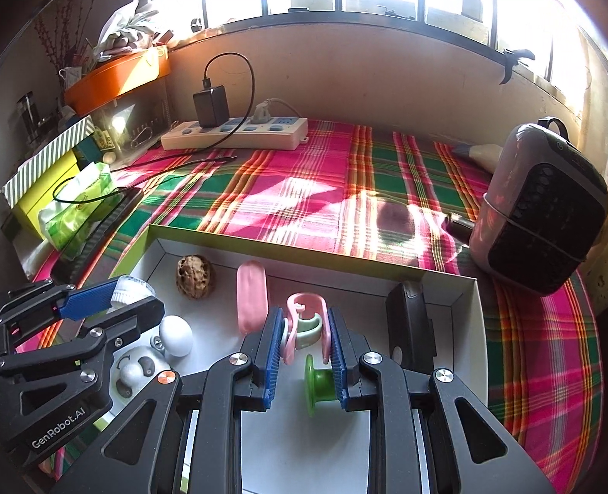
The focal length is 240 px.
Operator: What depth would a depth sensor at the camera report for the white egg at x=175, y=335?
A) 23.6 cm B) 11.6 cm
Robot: B
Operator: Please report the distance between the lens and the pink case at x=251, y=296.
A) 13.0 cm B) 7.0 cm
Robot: A
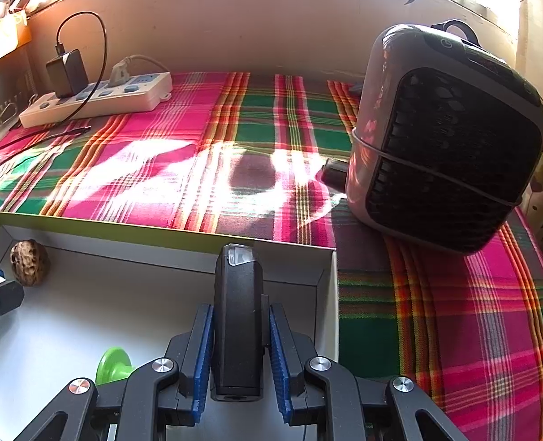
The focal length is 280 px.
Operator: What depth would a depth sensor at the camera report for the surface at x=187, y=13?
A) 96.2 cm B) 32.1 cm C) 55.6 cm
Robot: B
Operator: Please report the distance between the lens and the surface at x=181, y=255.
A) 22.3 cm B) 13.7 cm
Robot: B
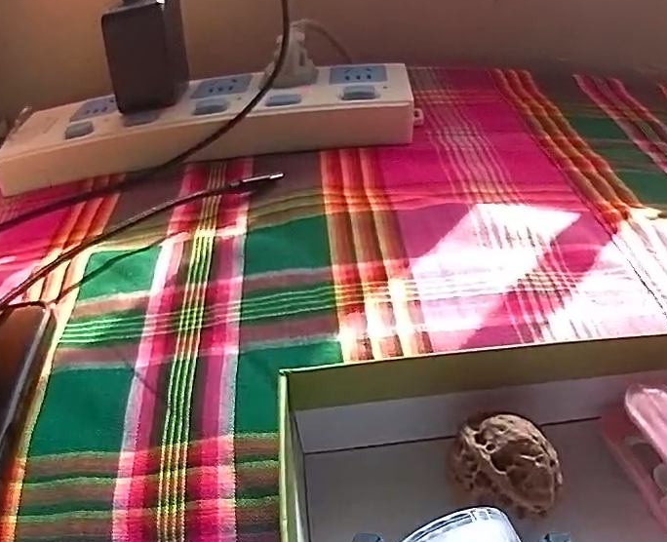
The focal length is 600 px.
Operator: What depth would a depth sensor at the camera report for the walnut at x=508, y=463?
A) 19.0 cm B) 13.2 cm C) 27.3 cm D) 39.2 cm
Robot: B
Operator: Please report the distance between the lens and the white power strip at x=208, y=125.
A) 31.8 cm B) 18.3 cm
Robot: A
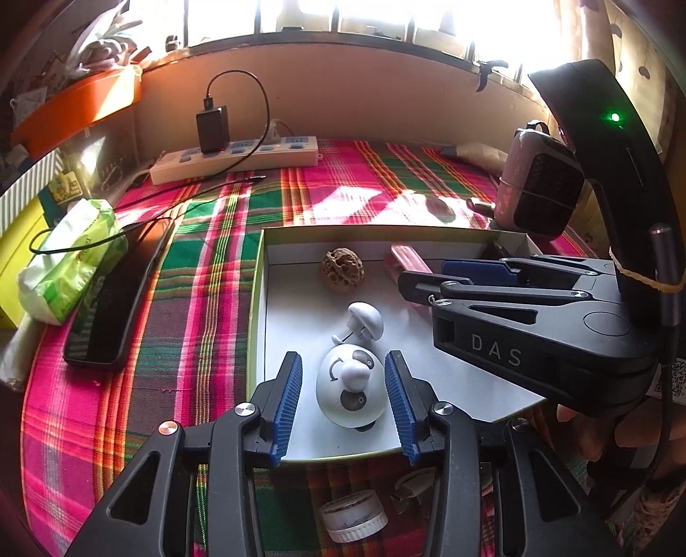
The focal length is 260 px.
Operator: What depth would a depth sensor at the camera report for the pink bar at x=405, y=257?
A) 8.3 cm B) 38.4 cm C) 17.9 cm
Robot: C
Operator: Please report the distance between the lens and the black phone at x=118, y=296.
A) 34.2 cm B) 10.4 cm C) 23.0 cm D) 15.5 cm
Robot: D
